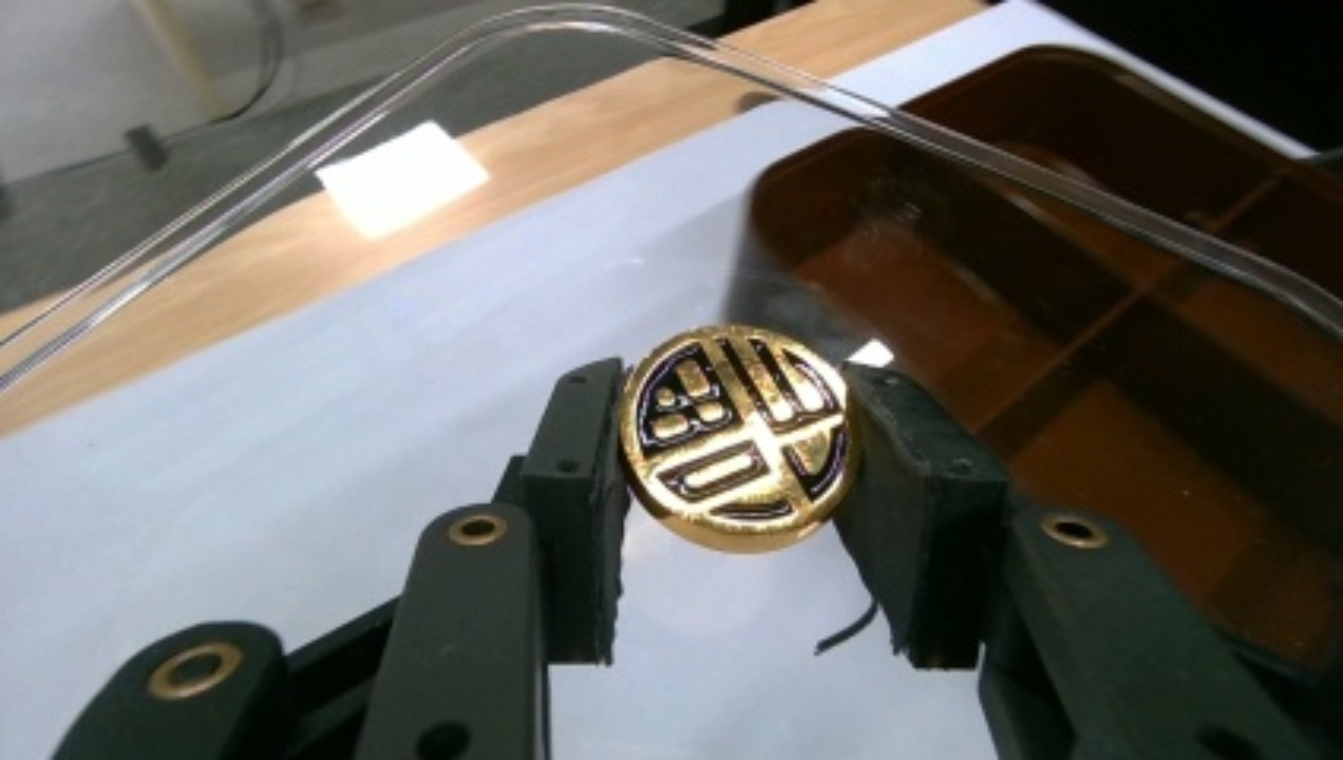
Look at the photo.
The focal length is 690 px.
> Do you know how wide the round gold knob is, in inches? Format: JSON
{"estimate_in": 1.2}
